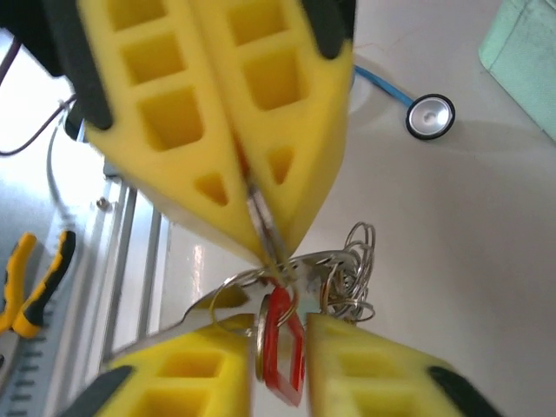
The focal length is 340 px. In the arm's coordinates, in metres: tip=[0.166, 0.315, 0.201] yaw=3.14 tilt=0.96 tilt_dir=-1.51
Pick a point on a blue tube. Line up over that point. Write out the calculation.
Blue tube: at (383, 84)
Where the gripper would land: (301, 368)
Gap right in the picture ~ 0.099 m
Gap up in the picture ~ 0.283 m
Picture right, in the arm's axes = (cos(yaw), sin(yaw)) = (cos(3.14), sin(3.14)) = (-1.000, 0.002)
Picture up, in the arm's axes = (-sin(yaw), cos(yaw)) = (-0.002, -1.000)
Move = gap right * picture right + gap up * picture up = 0.099 * (-1.000, 0.002) + 0.283 * (-0.002, -1.000) = (-0.100, -0.283) m
Target = tip + move = (0.166, 0.315) + (-0.100, -0.283) = (0.066, 0.032) m
Distance to move = sqrt((-0.100)**2 + (-0.283)**2) = 0.300 m
Lined up to begin with (within 0.02 m)? 0.300 >= 0.02, so no
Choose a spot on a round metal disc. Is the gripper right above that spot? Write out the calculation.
Round metal disc: at (431, 115)
Where the gripper would land: (301, 368)
Gap right in the picture ~ 0.136 m
Gap up in the picture ~ 0.226 m
Picture right, in the arm's axes = (cos(yaw), sin(yaw)) = (cos(3.14), sin(3.14)) = (-1.000, 0.002)
Picture up, in the arm's axes = (-sin(yaw), cos(yaw)) = (-0.002, -1.000)
Move = gap right * picture right + gap up * picture up = 0.136 * (-1.000, 0.002) + 0.226 * (-0.002, -1.000) = (-0.136, -0.226) m
Target = tip + move = (0.166, 0.315) + (-0.136, -0.226) = (0.030, 0.089) m
Distance to move = sqrt((-0.136)**2 + (-0.226)**2) = 0.264 m
Lined up (within 0.02 m)? 0.264 >= 0.02, so no
